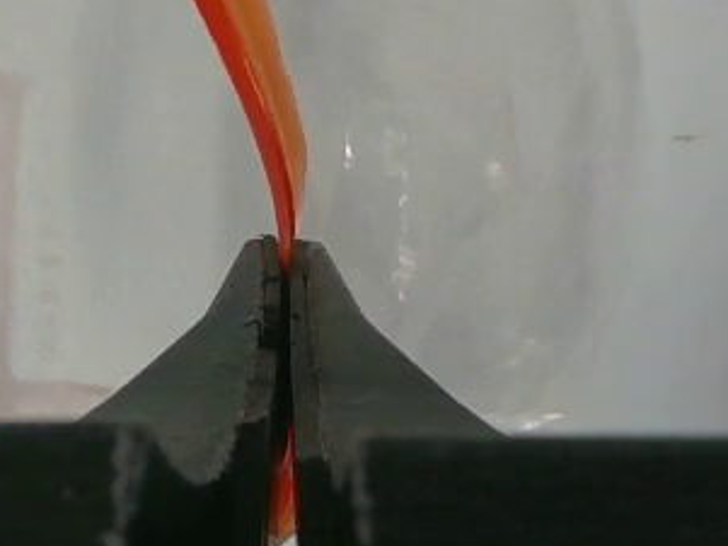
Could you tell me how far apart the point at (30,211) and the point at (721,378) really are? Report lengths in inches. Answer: 11.5 inches.
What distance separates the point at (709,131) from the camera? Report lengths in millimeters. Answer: 347 millimeters.
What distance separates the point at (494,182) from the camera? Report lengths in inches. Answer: 14.3 inches.
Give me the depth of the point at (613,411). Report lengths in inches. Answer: 14.0 inches.
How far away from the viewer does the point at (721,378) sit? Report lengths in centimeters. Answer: 34.6 centimeters.
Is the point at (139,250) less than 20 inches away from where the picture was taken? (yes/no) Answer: Yes.
